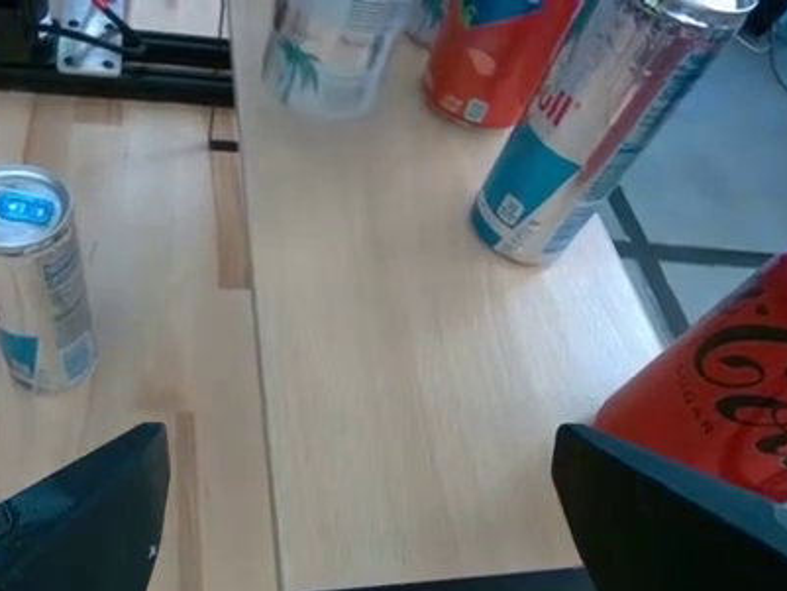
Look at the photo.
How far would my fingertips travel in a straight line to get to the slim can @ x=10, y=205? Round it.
0.25 meters
